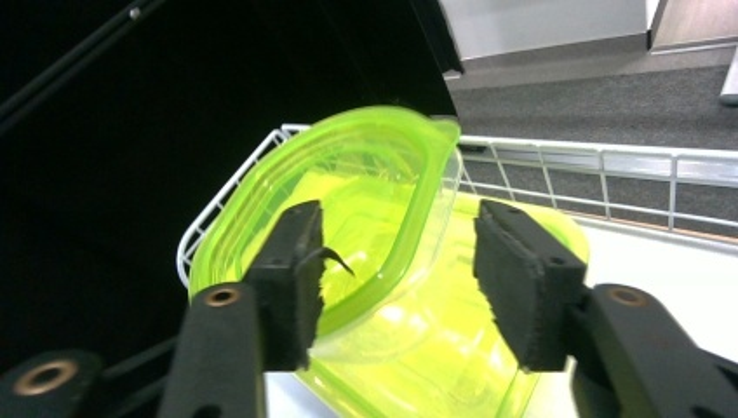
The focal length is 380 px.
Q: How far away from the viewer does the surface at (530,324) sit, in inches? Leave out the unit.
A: 3
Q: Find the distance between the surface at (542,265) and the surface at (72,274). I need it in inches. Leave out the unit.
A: 49
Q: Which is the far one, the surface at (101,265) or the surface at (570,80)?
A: surface at (570,80)
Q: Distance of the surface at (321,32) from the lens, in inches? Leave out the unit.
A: 50
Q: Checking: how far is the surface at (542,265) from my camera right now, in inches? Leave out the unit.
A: 3
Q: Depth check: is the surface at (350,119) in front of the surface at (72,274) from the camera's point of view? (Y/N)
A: Y.
